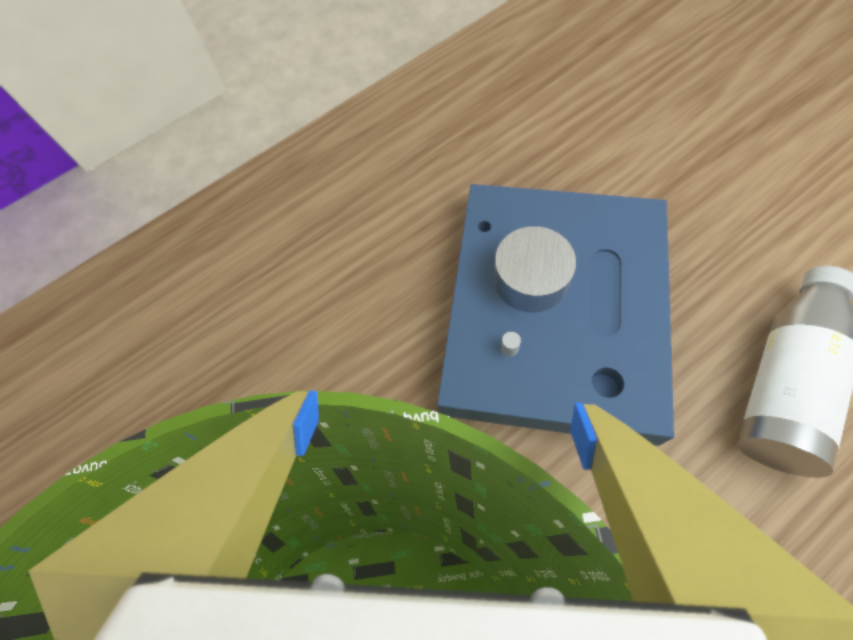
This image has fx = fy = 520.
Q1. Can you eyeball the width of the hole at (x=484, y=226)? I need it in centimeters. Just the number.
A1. 1.0

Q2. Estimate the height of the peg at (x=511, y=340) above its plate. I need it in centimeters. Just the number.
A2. 1.5

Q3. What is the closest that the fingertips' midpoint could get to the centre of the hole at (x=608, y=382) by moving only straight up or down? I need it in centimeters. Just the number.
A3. 11.9

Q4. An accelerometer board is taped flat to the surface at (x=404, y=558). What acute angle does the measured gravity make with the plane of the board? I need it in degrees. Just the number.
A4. 90

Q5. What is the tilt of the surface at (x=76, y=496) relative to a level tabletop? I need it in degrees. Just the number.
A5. 85

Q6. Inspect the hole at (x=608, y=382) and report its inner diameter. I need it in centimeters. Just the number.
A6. 2.1

